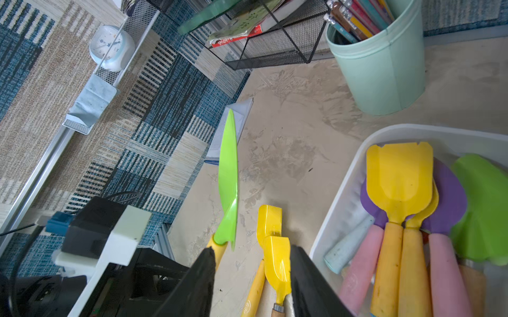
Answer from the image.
**Which is closer to the gripper's jaws: the mint-green cup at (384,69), or the storage box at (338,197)? Answer in a sentence.**
That would be the storage box.

